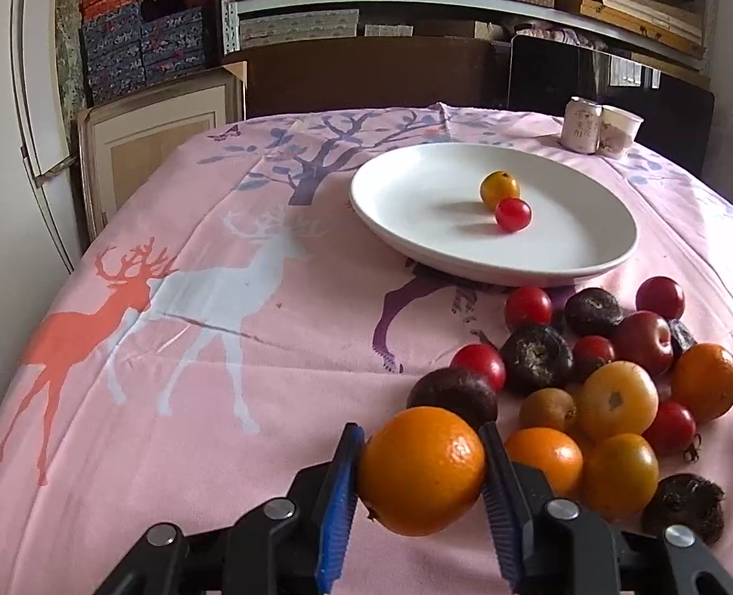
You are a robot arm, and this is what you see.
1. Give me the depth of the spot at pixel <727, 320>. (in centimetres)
23.2 centimetres.
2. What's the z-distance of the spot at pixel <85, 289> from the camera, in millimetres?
278 millimetres.
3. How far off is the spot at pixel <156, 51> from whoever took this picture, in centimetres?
108.5 centimetres.
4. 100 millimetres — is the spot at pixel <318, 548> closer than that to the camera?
Yes.
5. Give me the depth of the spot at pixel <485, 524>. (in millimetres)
141 millimetres.
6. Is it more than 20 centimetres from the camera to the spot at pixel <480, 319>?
Yes.
